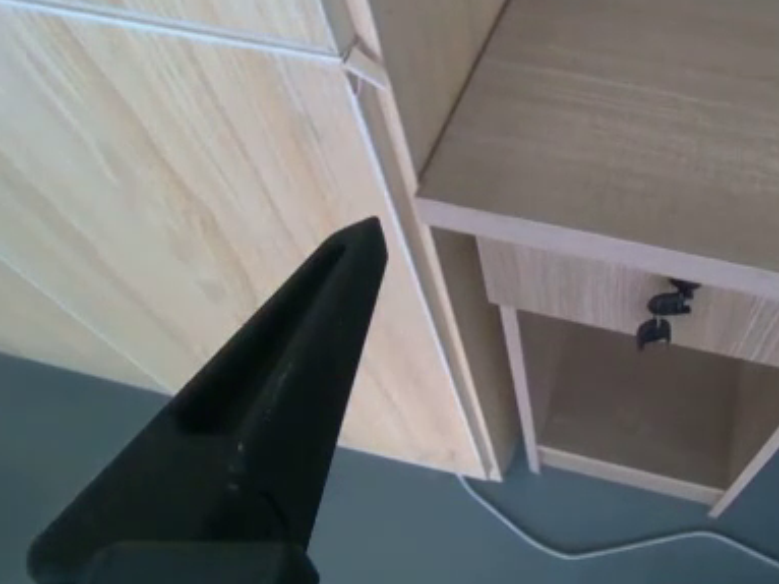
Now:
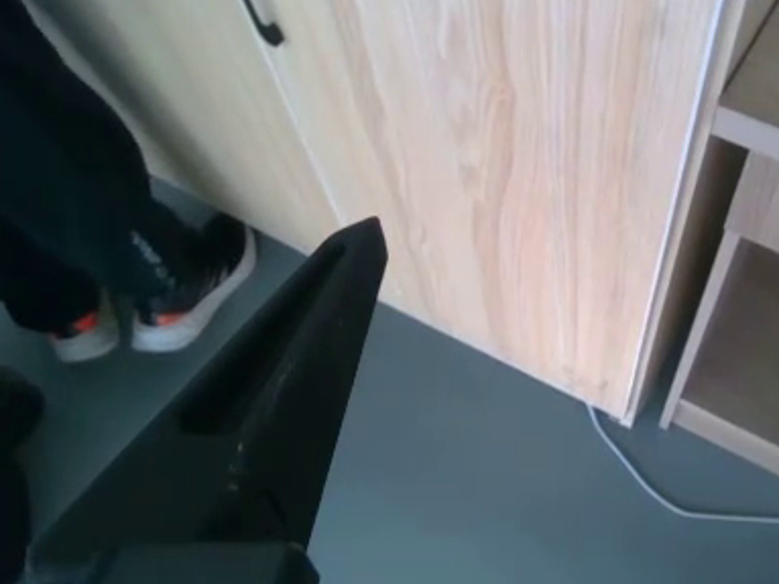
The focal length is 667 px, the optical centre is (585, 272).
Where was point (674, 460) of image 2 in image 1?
[553, 504]
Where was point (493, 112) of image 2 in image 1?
[198, 231]
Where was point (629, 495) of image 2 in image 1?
[510, 552]
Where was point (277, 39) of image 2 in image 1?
out of view
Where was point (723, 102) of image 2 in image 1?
[421, 193]
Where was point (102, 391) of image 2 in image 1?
out of view
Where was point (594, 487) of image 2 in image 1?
[473, 552]
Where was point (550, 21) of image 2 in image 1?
[200, 138]
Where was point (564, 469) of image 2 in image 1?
[439, 541]
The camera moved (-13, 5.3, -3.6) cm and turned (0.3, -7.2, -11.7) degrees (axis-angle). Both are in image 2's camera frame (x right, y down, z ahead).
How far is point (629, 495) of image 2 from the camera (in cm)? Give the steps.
Same point in image 1: (510, 552)
Lens distortion: small
Without the rotation = (510, 552) rotated by (-0.3, 7.2, 11.7) degrees = (539, 541)
Shift in x = 539 - 629 = -90 px
Pixels from centre = 539 - 585 = -46 px
Depth = (focal length * move right - pixels from centre * move ahead) / shift = (667 * (-13) - (-46) * (-3.6)) / (-90) = (-8671 - 165.6) / (-90) = -8836.6 / (-90) = 98.2 cm
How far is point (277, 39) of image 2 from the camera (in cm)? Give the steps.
Same point in image 1: out of view, so can't triangulate
Depth by eye ≈ 57.8 cm
